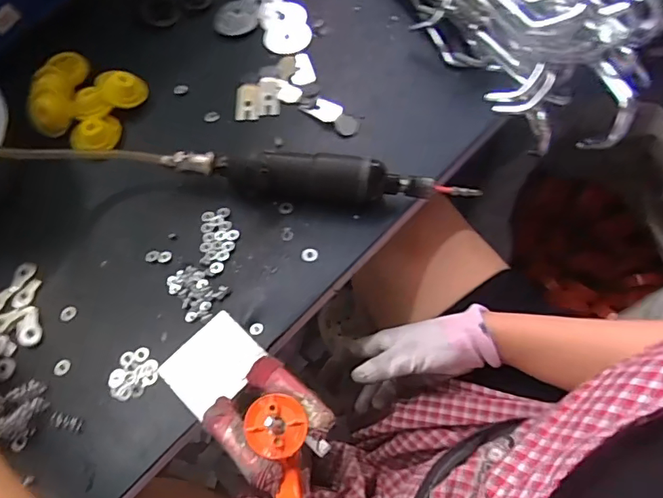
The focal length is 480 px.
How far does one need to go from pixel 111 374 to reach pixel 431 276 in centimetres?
33.4

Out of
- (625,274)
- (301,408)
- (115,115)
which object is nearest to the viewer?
(301,408)

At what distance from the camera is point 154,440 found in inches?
14.15

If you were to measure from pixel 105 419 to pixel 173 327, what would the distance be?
0.094 metres

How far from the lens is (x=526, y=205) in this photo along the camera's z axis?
0.964m

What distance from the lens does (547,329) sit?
0.455 metres

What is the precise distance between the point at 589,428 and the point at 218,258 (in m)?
0.295

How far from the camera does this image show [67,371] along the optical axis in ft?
1.238

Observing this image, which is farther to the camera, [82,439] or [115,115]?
[115,115]

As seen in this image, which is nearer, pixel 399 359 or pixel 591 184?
pixel 399 359

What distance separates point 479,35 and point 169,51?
12.82 inches

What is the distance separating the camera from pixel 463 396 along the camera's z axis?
18.87 inches

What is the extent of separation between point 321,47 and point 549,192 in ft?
1.870

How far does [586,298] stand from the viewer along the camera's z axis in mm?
851

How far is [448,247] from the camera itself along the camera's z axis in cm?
53.4

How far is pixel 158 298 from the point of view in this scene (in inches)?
16.19

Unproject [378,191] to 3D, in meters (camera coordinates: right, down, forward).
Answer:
(0.038, -0.049, 0.444)

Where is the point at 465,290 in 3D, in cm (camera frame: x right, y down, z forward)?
(13.4, 4.5, 53.0)

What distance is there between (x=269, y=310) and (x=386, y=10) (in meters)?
0.369

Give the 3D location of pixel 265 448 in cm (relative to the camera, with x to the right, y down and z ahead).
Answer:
(-4.7, 14.1, 32.7)

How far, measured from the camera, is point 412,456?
501 mm

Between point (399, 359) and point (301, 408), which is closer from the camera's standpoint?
point (301, 408)

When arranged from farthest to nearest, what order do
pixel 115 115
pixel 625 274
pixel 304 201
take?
pixel 625 274 > pixel 115 115 > pixel 304 201
